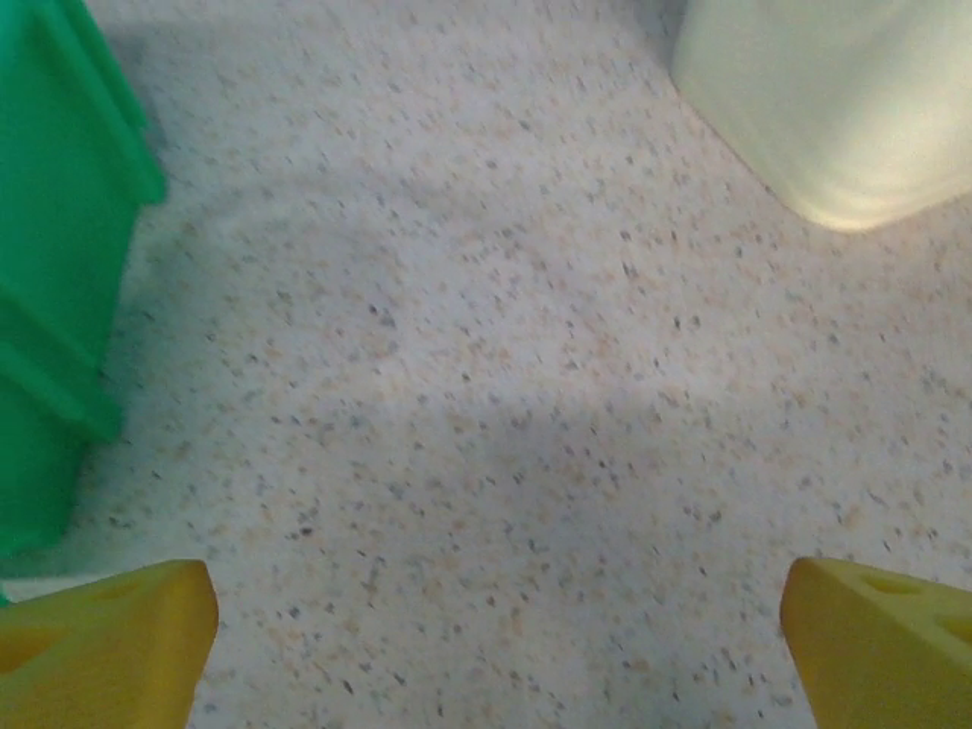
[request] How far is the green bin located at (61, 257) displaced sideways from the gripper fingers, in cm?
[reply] 12 cm left, approximately.
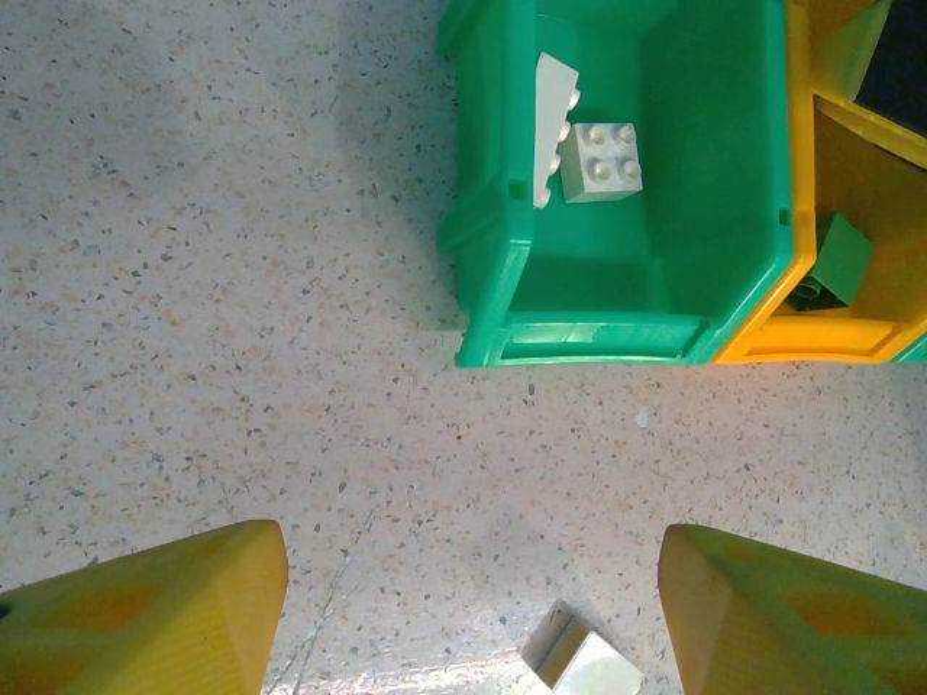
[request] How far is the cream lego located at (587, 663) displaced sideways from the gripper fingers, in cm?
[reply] 5 cm right, approximately.
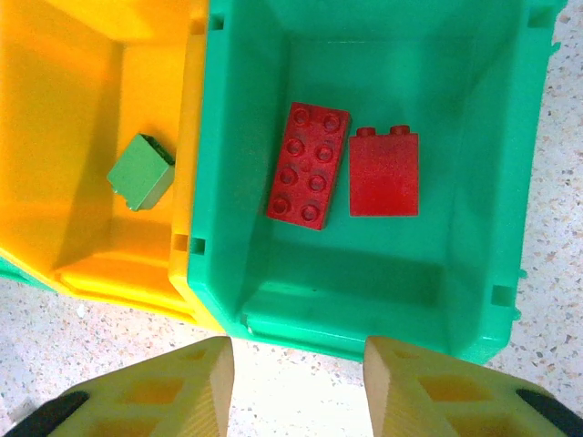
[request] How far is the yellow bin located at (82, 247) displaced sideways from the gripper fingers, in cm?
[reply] 14 cm left, approximately.
